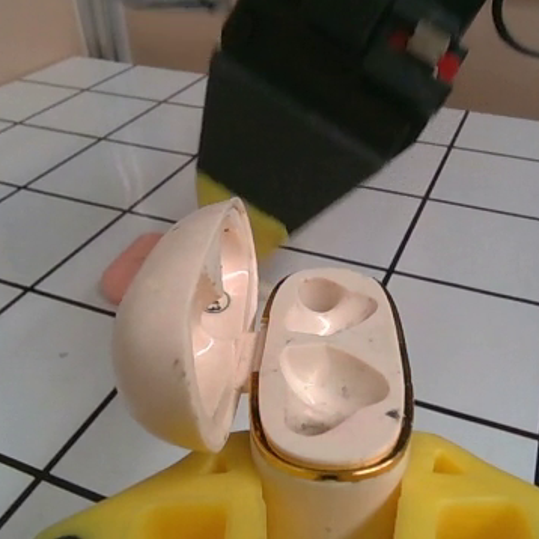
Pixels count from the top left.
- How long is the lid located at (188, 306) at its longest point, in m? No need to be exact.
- 0.03 metres end to end.
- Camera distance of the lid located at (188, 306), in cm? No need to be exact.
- Estimated at 7 centimetres.
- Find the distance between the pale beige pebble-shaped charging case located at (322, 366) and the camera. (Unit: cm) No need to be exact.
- Around 8 centimetres.
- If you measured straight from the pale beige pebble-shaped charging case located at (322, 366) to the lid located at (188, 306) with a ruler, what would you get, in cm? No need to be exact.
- Estimated: 2 centimetres.
